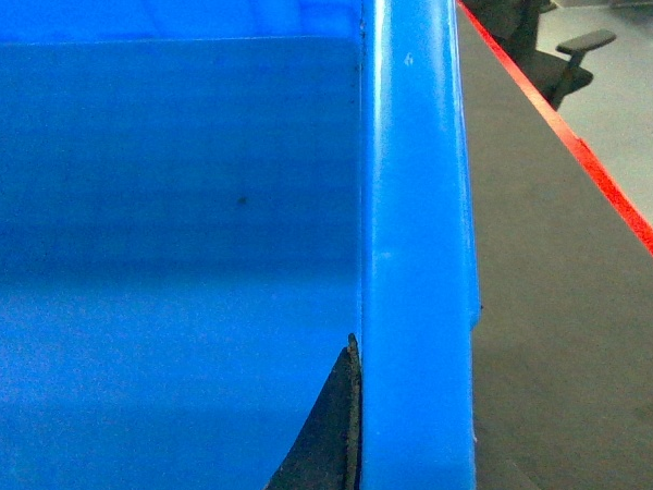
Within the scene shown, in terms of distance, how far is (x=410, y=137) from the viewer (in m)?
0.073

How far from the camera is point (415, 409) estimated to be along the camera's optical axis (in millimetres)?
63

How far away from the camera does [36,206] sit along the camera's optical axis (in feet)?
0.862

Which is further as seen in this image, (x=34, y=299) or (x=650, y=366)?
(x=650, y=366)

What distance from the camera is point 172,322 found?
230 millimetres

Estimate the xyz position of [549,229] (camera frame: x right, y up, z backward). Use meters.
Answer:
(0.290, 0.021, -0.559)

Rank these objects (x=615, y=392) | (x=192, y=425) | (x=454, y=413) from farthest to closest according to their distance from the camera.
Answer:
(x=615, y=392), (x=192, y=425), (x=454, y=413)

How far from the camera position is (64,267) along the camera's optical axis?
0.821 feet

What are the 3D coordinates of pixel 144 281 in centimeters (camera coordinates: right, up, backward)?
(-10.1, -2.0, -24.3)

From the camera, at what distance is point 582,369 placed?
0.404 meters

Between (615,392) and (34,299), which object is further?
(615,392)

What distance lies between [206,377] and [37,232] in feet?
0.450

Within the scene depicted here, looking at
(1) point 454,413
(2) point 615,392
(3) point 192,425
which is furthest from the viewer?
(2) point 615,392

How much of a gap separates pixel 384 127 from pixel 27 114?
27.8 centimetres

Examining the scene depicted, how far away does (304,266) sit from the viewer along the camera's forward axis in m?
0.238

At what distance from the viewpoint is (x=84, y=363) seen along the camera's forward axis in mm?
229

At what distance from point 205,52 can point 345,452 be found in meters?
0.259

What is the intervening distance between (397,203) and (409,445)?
0.037 m

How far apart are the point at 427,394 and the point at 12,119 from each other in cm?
30.6

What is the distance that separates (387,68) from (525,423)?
38.2 centimetres

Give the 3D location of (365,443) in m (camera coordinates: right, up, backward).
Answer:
(0.006, -0.029, -0.063)

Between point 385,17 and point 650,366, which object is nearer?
point 385,17

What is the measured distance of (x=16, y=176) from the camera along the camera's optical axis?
10.55 inches
